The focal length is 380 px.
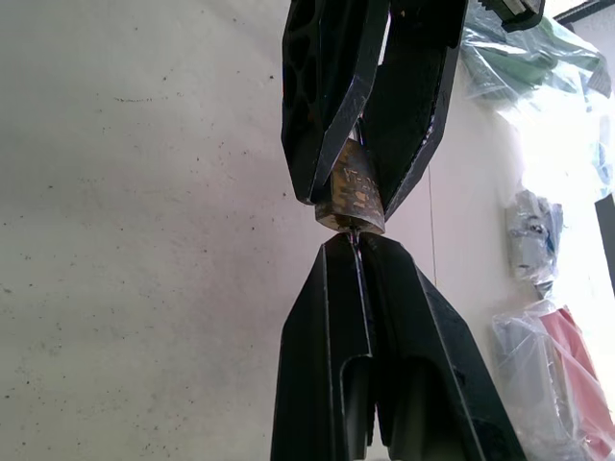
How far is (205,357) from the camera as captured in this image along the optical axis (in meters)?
0.15

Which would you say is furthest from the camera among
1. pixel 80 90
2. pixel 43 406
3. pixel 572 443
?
pixel 572 443

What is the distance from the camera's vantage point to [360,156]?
109 millimetres

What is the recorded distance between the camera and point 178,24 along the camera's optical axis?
0.18 meters

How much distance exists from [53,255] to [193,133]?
79 millimetres

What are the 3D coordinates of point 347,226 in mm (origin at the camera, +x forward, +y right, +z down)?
(99, 12, -1)

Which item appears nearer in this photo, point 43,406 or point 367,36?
point 367,36

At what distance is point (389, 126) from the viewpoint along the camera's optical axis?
11.0cm

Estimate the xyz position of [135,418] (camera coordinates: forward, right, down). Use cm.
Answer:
(12.9, -5.7, 6.5)

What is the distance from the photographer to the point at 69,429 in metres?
0.11

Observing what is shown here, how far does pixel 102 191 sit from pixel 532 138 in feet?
1.88

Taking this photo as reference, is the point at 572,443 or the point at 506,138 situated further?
the point at 506,138

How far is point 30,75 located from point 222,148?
78 millimetres

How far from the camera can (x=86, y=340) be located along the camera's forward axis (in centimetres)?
12.3

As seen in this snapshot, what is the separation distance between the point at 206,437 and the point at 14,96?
139mm

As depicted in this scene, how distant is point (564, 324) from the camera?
36.5cm

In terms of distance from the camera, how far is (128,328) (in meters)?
0.13

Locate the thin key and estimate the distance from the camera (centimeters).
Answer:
(356,242), 9.0 centimeters
